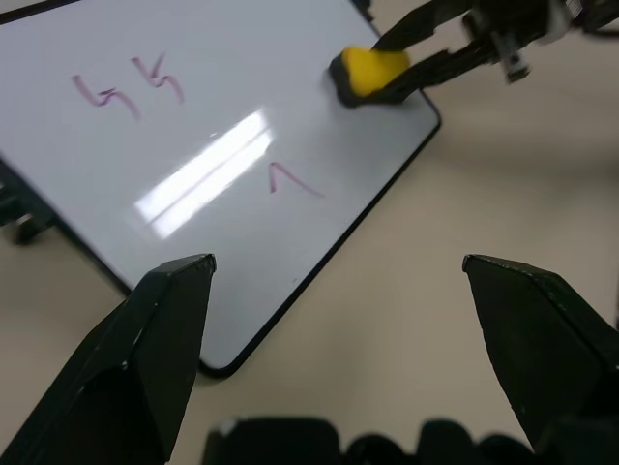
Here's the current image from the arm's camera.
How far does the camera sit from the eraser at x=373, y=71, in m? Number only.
0.26
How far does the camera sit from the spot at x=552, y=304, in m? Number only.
0.07
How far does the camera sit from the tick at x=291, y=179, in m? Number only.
0.23
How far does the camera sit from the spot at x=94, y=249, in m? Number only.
0.17
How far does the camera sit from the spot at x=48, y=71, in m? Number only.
0.17
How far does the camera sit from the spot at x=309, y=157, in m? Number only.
0.24
